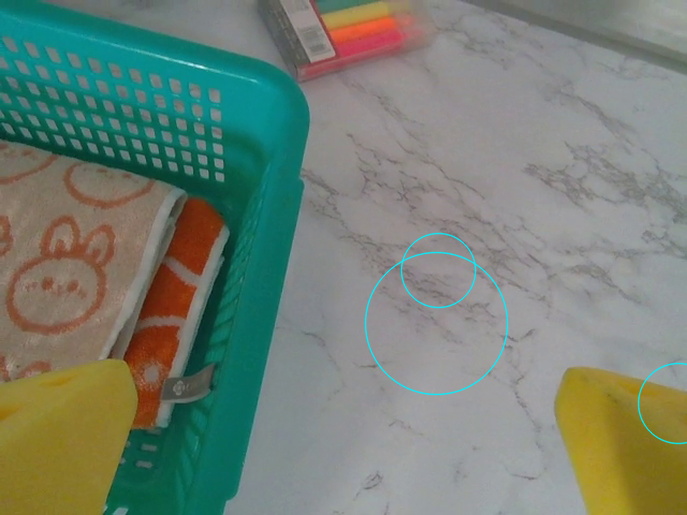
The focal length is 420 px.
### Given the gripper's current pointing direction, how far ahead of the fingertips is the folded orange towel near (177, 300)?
13.2 centimeters along the approach axis.

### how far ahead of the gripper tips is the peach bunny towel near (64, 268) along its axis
Around 12.2 centimeters to go.

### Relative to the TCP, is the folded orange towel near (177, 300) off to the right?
no

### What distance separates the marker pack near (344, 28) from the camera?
Estimated at 34.6 centimeters.

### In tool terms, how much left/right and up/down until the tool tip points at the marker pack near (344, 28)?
About 0.5 centimeters left and 6.6 centimeters up.

